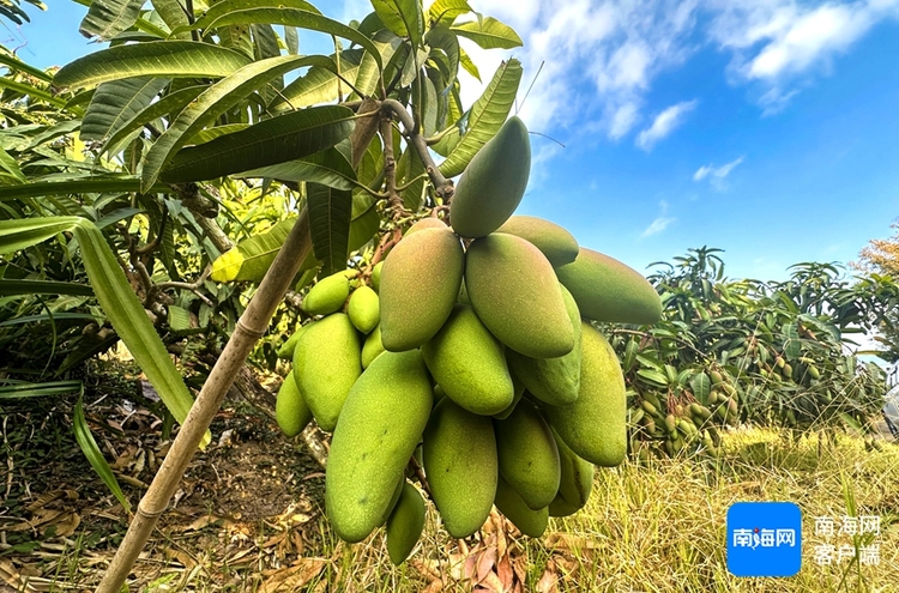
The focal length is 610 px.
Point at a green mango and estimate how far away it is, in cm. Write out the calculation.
Pixel: (375, 441)
Opposite edges: (339, 537), (414, 350)
Size in the image = √((414 − 339)² + (537 − 350)²) = 201 px
Actual size ≈ 13.2 cm
Depth = focal length × actual size ÷ size in the image = 610 × 13.2 ÷ 201 = 40.1 cm
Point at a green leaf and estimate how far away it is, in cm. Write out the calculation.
Pixel: (151, 62)
Opposite edges: (58, 72), (245, 55)
Size in the image = √((245 − 58)² + (72 − 55)²) = 188 px
Actual size ≈ 16.1 cm
Depth = focal length × actual size ÷ size in the image = 610 × 16.1 ÷ 188 = 52.2 cm
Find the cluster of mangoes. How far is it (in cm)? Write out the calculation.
Pixel: (469, 365)
Opposite edges: (354, 538), (559, 229)
Size in the image = √((559 − 354)² + (538 − 229)²) = 371 px
Actual size ≈ 25.1 cm
Depth = focal length × actual size ÷ size in the image = 610 × 25.1 ÷ 371 = 41.3 cm
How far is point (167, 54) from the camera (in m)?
0.526
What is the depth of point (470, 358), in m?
0.386
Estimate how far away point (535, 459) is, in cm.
41.4
